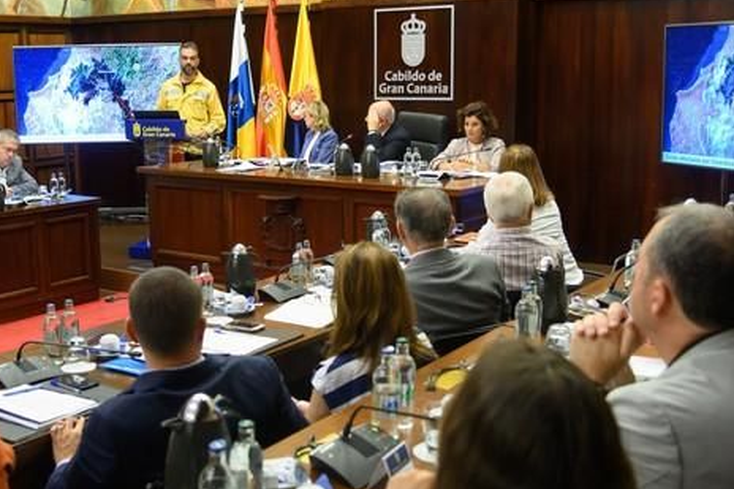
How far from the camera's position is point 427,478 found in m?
1.46

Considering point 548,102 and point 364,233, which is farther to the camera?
point 548,102

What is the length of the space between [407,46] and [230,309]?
18.3 ft

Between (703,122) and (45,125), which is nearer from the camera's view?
(703,122)

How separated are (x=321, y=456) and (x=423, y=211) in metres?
1.52

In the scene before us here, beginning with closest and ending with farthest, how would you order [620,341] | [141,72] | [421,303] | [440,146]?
1. [620,341]
2. [421,303]
3. [440,146]
4. [141,72]

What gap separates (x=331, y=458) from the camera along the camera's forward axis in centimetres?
228

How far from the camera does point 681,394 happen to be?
173cm

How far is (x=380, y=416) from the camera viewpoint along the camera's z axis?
2.69m

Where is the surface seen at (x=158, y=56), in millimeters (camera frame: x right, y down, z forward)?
(-2205, -1997, 10545)

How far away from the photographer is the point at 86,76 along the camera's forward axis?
35.1ft

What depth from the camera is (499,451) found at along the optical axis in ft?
3.93

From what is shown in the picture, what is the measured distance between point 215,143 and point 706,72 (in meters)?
3.81

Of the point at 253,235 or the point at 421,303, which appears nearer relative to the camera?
the point at 421,303

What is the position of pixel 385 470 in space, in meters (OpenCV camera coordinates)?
(0.04, 0.51, 2.25)

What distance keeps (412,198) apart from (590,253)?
5.48 metres

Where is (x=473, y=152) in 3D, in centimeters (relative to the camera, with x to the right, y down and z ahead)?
(82, -71, 780)

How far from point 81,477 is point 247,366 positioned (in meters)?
0.49

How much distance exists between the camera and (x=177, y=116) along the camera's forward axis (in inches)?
342

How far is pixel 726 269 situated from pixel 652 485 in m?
0.42

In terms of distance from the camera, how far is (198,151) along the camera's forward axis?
8898 mm

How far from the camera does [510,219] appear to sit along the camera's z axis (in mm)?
4300

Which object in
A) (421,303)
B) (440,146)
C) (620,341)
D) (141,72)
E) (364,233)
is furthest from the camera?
(141,72)
